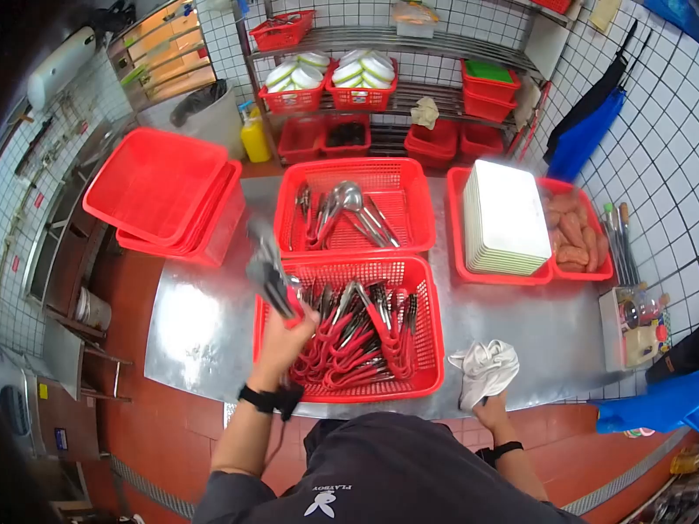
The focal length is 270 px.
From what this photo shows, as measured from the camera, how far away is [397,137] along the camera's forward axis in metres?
2.282

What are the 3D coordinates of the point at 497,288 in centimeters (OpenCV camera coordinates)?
(45.5, 8.1, 74.0)

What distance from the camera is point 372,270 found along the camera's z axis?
2.416 feet

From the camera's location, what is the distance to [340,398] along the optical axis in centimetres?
53.1

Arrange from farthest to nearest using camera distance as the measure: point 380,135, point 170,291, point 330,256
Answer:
point 380,135 > point 170,291 > point 330,256

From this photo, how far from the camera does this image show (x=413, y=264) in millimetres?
664

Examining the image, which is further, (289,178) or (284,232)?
(289,178)

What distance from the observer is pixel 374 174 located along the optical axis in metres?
0.881

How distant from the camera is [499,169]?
66.1cm

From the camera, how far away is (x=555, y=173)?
44.00 inches

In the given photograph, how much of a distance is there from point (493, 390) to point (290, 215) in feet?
2.376

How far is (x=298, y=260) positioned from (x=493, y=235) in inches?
19.57

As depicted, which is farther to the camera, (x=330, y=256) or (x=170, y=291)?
(x=170, y=291)

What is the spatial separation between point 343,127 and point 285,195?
160.7cm

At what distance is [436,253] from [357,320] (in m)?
0.325

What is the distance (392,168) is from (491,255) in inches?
18.60

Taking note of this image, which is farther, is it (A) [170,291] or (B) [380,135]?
(B) [380,135]

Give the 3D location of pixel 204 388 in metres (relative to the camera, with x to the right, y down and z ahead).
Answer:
(-0.455, 0.375, 0.667)

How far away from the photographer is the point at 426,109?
4.922ft

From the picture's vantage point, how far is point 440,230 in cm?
82.6

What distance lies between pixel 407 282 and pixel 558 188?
0.755 meters

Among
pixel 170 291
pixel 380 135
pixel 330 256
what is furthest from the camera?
pixel 380 135

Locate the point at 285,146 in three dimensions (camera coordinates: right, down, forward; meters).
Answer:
(-0.579, -0.994, 2.131)
